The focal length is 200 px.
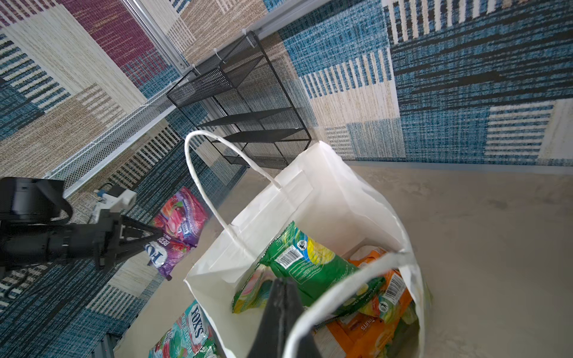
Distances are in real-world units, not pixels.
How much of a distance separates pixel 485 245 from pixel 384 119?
288 millimetres

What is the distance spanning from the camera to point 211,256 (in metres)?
0.222

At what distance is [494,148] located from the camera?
0.393 meters

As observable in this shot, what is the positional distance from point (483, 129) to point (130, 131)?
872 mm

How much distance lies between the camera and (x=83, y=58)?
1.788 ft

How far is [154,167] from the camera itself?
68.6 cm

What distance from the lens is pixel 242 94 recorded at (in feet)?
2.184

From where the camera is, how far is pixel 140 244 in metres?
0.382

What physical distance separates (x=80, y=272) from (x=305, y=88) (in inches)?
31.31

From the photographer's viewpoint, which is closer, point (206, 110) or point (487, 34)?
point (487, 34)

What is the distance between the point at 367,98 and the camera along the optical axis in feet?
1.515

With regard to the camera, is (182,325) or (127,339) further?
(127,339)

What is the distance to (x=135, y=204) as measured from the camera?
0.656 m

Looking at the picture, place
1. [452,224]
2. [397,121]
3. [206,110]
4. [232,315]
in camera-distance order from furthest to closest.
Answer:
[206,110], [397,121], [452,224], [232,315]

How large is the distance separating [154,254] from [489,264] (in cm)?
56.6

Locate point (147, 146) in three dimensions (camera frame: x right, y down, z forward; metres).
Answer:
(-0.450, -0.094, 0.668)

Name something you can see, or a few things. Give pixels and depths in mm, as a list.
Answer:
- green packet (309, 263): 236 mm

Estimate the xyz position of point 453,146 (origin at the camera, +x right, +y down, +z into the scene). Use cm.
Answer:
(36.6, -6.1, 43.2)
